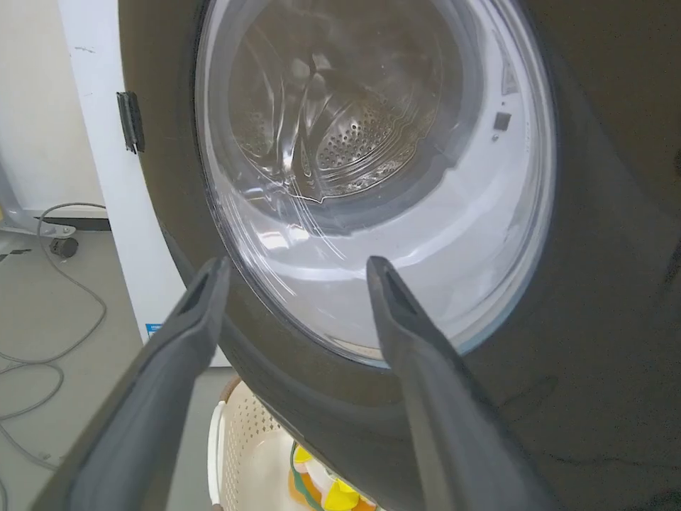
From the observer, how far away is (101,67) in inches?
12.95

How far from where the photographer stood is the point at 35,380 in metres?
0.581

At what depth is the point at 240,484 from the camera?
19.02 inches

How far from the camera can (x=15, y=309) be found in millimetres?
709

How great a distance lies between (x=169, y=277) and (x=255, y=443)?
0.291 metres

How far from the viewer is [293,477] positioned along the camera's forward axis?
0.477 meters

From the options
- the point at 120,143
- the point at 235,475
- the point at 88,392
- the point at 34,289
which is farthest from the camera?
the point at 34,289

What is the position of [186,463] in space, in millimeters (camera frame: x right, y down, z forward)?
(-238, 322, 515)

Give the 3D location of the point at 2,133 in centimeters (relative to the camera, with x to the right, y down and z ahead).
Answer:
(-88.9, -32.3, 78.6)

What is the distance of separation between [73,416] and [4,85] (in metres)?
0.810

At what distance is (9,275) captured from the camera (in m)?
0.797

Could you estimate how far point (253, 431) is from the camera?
0.529 m

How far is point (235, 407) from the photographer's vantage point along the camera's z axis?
1.555 ft

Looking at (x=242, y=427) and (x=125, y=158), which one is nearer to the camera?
(x=125, y=158)

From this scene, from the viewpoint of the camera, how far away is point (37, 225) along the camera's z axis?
0.876 metres

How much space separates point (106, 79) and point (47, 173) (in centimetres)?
77.9

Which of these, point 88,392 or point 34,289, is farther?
point 34,289

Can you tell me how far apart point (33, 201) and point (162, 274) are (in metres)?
0.777

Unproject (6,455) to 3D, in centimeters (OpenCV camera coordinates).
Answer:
(-52.0, 31.7, 47.4)

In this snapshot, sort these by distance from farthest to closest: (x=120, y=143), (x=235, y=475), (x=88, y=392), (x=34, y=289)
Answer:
(x=34, y=289), (x=88, y=392), (x=235, y=475), (x=120, y=143)

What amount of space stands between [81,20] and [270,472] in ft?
2.051

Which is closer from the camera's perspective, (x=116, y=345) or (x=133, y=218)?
(x=133, y=218)

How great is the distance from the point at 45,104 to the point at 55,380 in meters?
0.678
